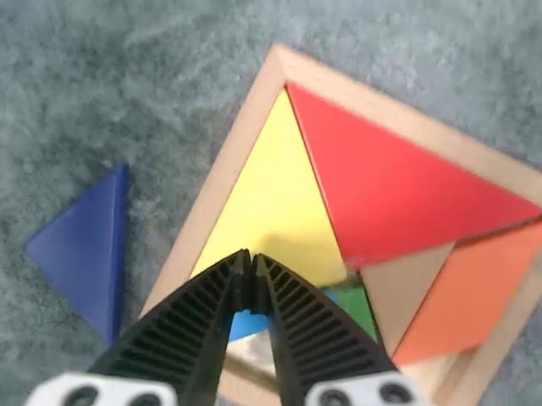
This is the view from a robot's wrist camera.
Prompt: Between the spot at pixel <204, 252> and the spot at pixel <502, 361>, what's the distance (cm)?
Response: 12.2 cm

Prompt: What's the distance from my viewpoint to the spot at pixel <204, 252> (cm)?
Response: 14.4 cm

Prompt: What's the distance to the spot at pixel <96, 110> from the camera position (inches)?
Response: 6.0 in

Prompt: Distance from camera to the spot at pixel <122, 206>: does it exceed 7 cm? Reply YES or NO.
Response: YES

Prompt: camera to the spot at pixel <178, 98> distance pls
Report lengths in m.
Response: 0.148 m

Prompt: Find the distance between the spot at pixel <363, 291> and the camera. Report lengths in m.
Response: 0.139 m

